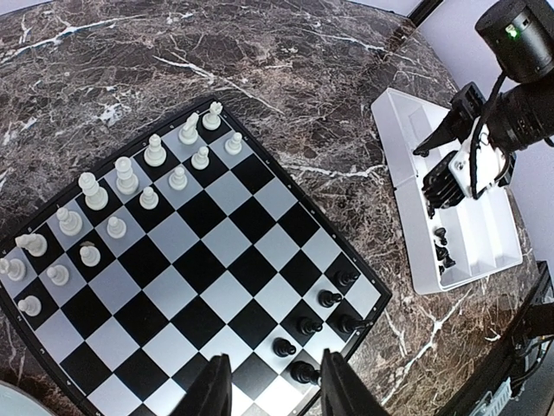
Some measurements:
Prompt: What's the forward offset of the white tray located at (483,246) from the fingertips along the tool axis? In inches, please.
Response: 9.8 in

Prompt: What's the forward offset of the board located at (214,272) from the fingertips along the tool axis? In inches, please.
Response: 5.1 in

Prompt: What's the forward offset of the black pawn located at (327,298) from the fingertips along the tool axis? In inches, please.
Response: 5.4 in

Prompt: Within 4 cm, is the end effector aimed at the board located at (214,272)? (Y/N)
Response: N

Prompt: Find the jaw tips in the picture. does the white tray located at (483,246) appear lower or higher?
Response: higher

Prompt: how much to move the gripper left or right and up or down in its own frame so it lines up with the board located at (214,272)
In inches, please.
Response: left: 1.9 in; down: 2.2 in

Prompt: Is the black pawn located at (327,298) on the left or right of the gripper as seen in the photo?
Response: right

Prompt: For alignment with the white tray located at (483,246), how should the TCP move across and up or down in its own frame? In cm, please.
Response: right: 31.5 cm; down: 11.1 cm

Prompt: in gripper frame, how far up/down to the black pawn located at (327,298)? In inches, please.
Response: down: 3.5 in

